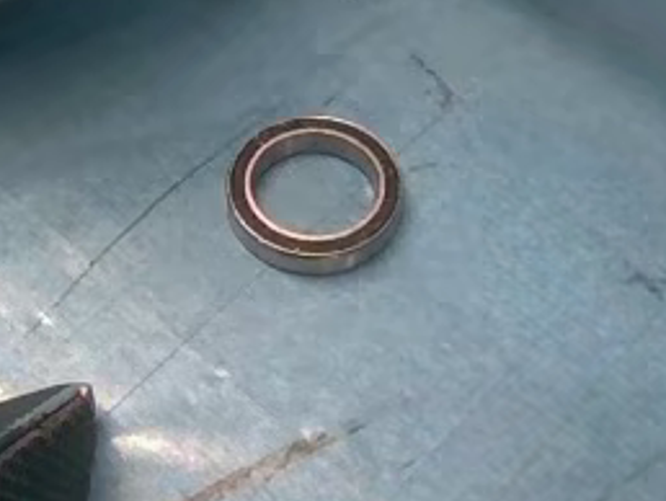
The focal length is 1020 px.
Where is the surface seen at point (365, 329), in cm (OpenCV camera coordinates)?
(0.4, 0.9, 11.4)

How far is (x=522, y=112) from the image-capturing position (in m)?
0.13

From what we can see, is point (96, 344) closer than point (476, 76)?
Yes

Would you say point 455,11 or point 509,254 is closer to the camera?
point 509,254

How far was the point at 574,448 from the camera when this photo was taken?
0.11 metres

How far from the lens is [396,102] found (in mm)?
132

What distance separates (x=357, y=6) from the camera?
142mm

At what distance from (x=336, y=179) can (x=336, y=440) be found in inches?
1.32

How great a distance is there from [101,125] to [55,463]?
54mm

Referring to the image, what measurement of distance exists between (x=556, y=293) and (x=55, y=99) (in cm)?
6.7

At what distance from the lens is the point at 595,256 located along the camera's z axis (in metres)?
0.12

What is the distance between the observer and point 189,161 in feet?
0.41

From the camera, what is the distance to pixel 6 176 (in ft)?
0.40

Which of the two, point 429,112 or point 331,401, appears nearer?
point 331,401

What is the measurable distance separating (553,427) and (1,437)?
5.8cm

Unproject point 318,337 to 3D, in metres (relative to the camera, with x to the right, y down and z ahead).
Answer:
(-0.002, 0.010, 0.113)

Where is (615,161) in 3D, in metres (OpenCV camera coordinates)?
(0.035, -0.011, 0.129)

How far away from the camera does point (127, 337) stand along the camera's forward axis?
0.11 m

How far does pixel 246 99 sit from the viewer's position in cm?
13.1
